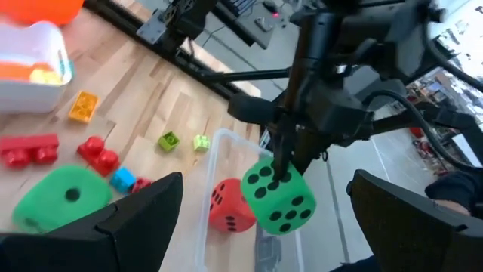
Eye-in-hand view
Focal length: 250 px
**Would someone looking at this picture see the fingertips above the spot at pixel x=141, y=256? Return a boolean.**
True.

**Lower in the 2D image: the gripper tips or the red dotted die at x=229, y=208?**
The red dotted die at x=229, y=208.

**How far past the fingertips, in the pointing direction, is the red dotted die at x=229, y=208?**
Approximately 277 millimetres.

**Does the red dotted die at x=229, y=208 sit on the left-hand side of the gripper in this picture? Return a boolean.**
true

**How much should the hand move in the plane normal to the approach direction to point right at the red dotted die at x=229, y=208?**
36 millimetres to the left; 215 millimetres down.

